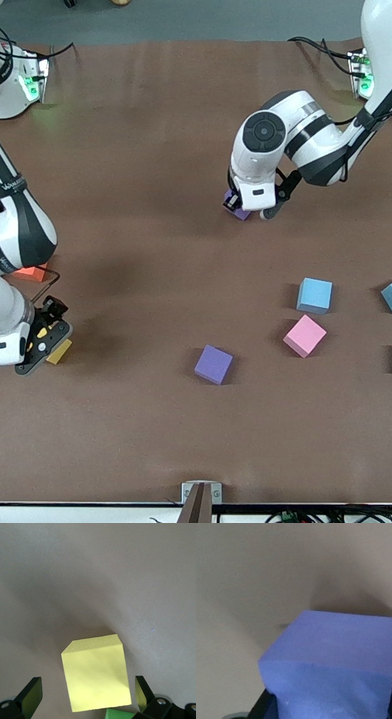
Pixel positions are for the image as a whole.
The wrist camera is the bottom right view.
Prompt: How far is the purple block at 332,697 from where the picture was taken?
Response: 13.3 centimetres

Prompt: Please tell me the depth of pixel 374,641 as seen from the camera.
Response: 14.6 centimetres

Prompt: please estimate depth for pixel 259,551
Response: 19.2 centimetres

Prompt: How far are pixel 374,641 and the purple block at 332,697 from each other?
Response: 3.4 centimetres

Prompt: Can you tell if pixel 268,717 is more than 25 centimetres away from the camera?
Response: No

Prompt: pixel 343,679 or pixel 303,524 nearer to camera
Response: Pixel 343,679

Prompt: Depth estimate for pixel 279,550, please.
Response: 18.7 centimetres

